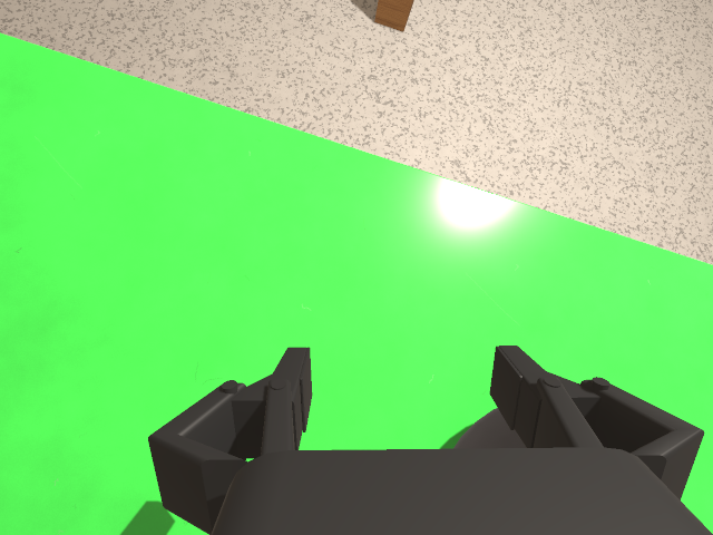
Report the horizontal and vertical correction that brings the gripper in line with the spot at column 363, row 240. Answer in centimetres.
left: 1.1 and up: 1.8

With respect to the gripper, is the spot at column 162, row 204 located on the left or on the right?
left

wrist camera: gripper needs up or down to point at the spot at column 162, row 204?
up

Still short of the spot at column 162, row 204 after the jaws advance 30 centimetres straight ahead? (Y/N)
N

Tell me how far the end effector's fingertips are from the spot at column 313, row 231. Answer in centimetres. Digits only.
17.0

